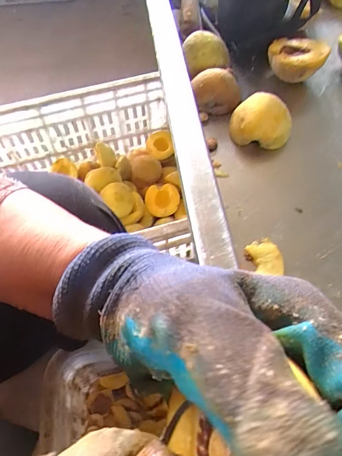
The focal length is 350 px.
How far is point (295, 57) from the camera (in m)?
0.402
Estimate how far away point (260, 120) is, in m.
0.348
